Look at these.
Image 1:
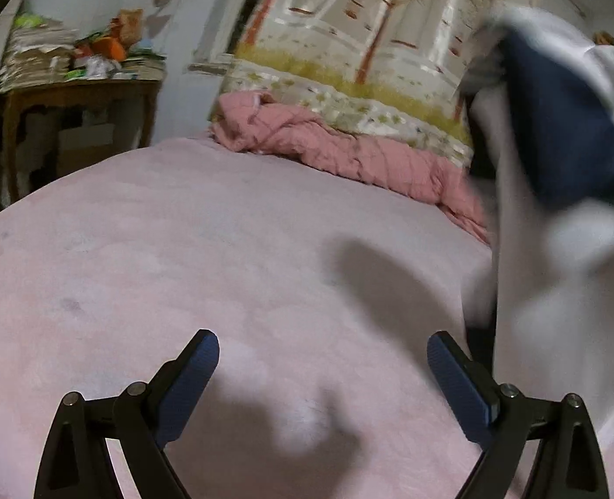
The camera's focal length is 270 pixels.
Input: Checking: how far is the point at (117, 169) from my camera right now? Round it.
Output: From where the picture was taken, the point at (117, 169) is about 0.50 m away.
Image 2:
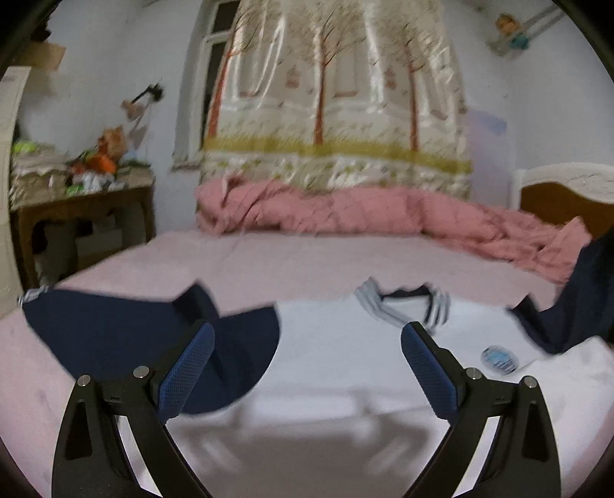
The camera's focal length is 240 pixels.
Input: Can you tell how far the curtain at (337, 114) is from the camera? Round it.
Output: From the look of it, the curtain at (337, 114) is 1.03 m from the camera.
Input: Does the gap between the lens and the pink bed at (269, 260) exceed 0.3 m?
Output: Yes.
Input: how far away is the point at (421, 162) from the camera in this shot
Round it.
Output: In camera coordinates, the point at (421, 162) has a depth of 1.07 m.
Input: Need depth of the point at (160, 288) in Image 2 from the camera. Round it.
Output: Along the camera's viewing axis, the point at (160, 288) in Image 2 is 0.41 m out.
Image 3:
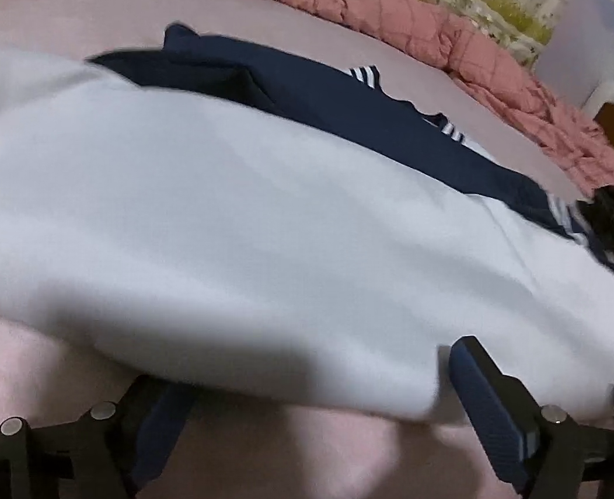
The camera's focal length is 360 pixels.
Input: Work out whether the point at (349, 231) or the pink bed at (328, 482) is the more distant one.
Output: Ranking the point at (349, 231) and the pink bed at (328, 482) by depth, the farther comes out as the point at (349, 231).
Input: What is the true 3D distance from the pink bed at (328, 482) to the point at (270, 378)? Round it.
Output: Measured in 3D, the distance from the pink bed at (328, 482) to the point at (270, 378) is 0.04 m.
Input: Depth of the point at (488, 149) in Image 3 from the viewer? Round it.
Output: The image puts the point at (488, 149) in Image 3 at a depth of 0.53 m.
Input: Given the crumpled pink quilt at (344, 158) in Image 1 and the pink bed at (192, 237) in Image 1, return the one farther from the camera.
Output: Looking at the crumpled pink quilt at (344, 158) in Image 1 and the pink bed at (192, 237) in Image 1, the one further back is the crumpled pink quilt.
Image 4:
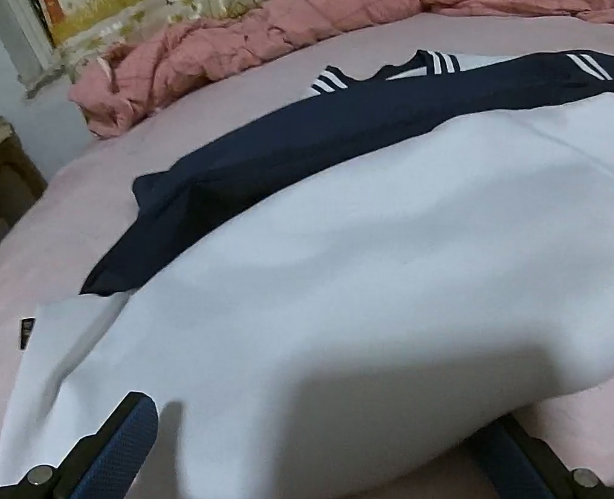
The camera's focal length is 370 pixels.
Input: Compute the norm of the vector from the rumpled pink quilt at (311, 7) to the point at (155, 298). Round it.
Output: A straight line from the rumpled pink quilt at (311, 7) to the point at (155, 298) would be 0.87 m long.
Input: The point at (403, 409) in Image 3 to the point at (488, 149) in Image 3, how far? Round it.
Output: The point at (403, 409) in Image 3 and the point at (488, 149) in Image 3 are 0.55 m apart.
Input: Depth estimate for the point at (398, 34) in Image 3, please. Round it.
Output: The image puts the point at (398, 34) in Image 3 at a depth of 0.91 m.
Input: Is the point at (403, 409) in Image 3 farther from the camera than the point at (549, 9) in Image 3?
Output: No.
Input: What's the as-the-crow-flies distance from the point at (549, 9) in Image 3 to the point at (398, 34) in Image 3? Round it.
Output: Measured point to point, the point at (549, 9) in Image 3 and the point at (398, 34) in Image 3 are 0.80 m apart.
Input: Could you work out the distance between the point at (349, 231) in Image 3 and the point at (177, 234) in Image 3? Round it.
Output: The distance separating the point at (349, 231) in Image 3 and the point at (177, 234) in Image 3 is roughly 0.07 m.
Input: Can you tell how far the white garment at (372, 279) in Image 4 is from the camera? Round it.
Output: The distance between the lens and the white garment at (372, 279) in Image 4 is 0.13 m.
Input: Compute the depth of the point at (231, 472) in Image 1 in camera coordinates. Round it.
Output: From the lens, the point at (231, 472) in Image 1 is about 0.13 m away.
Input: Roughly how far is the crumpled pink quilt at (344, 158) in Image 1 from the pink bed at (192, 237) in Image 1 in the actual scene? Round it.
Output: The crumpled pink quilt at (344, 158) in Image 1 and the pink bed at (192, 237) in Image 1 sit about 0.72 m from each other.
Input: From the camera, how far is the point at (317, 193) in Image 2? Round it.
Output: From the look of it, the point at (317, 193) in Image 2 is 1.08 m from the camera.
